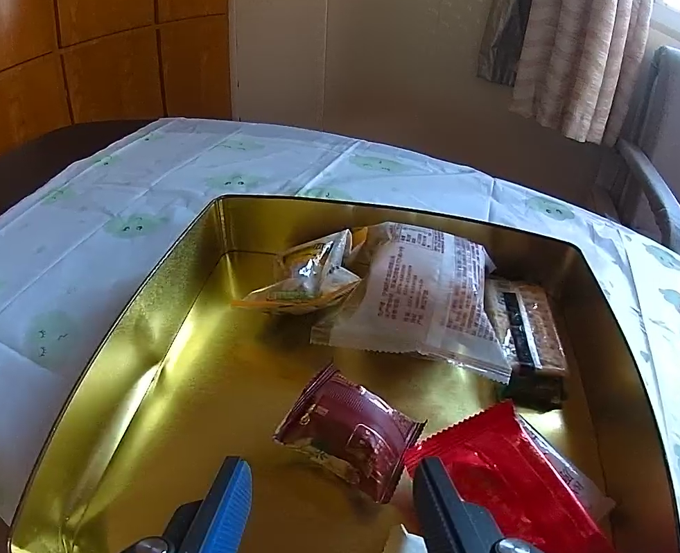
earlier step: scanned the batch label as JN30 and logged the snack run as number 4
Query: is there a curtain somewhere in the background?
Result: yes, at the top right
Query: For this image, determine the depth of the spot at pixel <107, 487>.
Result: 17.3 cm
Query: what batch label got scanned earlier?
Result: the batch label scanned earlier was JN30.
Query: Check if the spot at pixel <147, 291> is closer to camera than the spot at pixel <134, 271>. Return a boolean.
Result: true
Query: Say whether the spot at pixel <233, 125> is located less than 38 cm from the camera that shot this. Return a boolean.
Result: false
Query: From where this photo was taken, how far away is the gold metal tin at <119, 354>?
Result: 20.3 cm
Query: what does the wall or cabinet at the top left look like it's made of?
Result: brown wood panels
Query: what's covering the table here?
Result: the table has a pale tablecloth with a green pattern on it.
